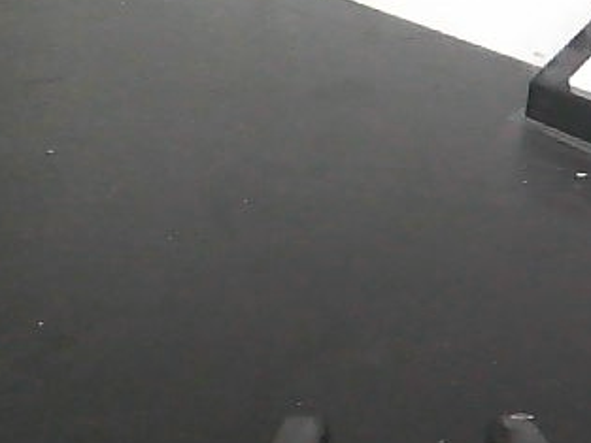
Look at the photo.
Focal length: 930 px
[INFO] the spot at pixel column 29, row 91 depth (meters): 0.58
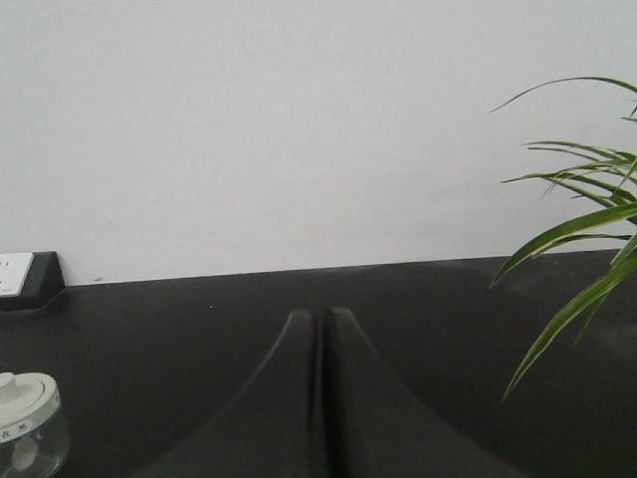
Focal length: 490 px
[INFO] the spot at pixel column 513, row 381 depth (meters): 0.51
